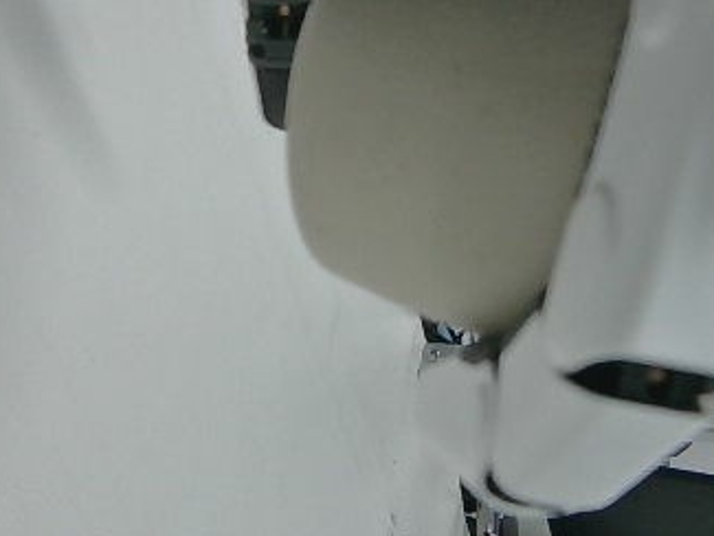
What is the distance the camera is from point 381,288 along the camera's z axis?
120mm

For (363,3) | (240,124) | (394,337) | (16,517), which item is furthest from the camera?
(394,337)

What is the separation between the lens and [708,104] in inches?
3.02

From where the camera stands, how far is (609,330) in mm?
87

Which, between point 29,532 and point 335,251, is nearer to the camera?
point 335,251

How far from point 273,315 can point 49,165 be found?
0.18m

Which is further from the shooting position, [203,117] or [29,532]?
[203,117]

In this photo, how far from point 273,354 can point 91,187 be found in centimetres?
16.6

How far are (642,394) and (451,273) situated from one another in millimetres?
26

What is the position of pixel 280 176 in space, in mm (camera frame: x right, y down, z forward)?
(-37, -45, 495)

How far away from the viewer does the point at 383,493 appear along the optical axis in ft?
2.12

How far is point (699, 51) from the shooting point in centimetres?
7.6

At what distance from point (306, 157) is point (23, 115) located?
0.728 feet

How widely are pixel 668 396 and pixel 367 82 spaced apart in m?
0.04

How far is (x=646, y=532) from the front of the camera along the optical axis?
1.12 metres

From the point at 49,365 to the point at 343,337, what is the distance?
0.891 feet

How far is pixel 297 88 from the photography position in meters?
0.12

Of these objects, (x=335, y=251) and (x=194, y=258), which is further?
(x=194, y=258)

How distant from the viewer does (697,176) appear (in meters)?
0.08

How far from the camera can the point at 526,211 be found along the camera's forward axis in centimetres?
10.0

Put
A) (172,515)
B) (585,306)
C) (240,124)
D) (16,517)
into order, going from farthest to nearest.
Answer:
(240,124) → (172,515) → (16,517) → (585,306)

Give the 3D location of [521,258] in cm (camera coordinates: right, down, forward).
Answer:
(1.7, -0.1, 10.3)

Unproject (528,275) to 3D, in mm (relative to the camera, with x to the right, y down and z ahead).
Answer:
(18, 1, 104)
